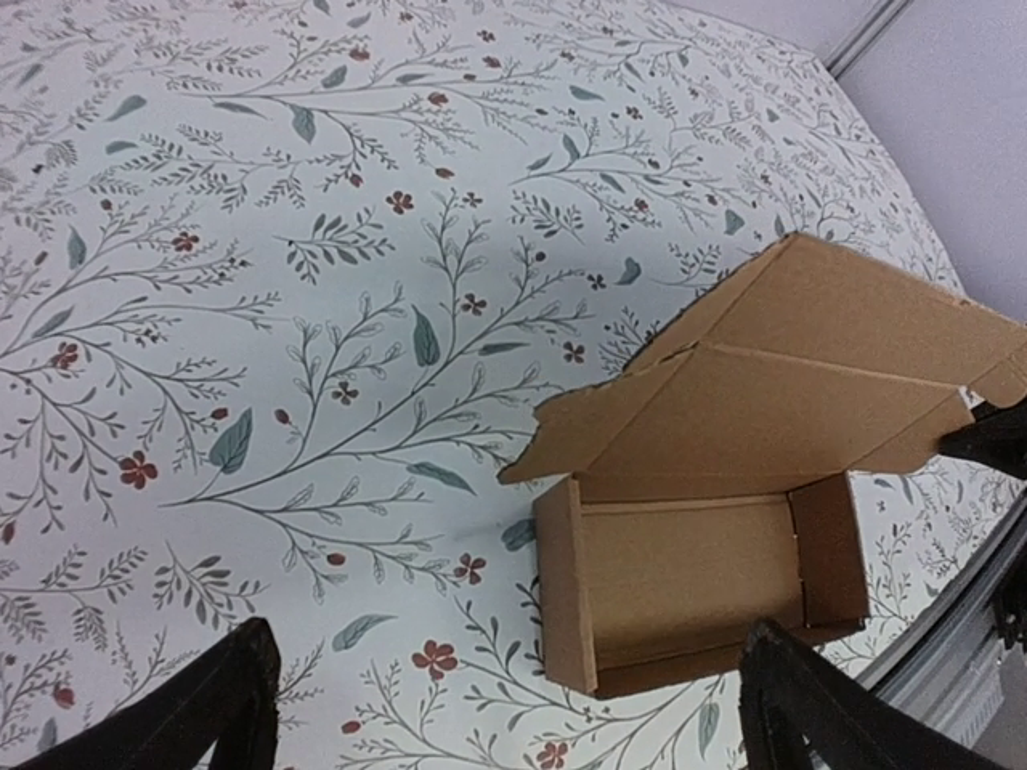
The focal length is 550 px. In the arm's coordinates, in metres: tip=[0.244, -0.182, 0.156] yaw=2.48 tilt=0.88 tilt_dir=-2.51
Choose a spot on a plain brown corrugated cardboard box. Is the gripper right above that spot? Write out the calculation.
Plain brown corrugated cardboard box: at (700, 520)
Going straight down, the gripper lands at: (401, 621)
Error right in the picture ≈ 0.162 m
Error up in the picture ≈ 0.052 m
Picture right, in the arm's axes = (cos(yaw), sin(yaw)) = (cos(2.48), sin(2.48)) = (-0.789, 0.614)
Picture up, in the arm's axes = (-sin(yaw), cos(yaw)) = (-0.614, -0.789)
Move = error right · picture right + error up · picture up = 0.162 · (-0.789, 0.614) + 0.052 · (-0.614, -0.789) = (-0.160, 0.058) m
Goal = tip + move = (0.244, -0.182) + (-0.160, 0.058) = (0.084, -0.124) m
Length of the move = √((-0.160)² + 0.058²) = 0.170 m
Lined up (within 0.02 m)? 0.170 ≥ 0.02, so no
